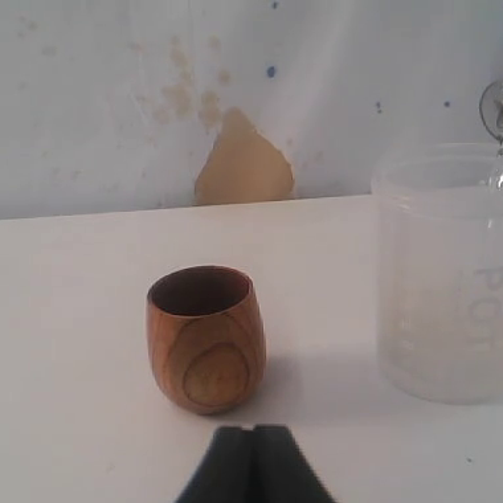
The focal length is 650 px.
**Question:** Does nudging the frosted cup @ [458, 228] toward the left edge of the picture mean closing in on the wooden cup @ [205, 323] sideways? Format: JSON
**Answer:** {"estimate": "yes"}

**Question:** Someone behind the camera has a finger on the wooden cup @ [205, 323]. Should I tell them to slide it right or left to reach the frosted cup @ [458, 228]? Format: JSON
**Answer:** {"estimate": "right"}

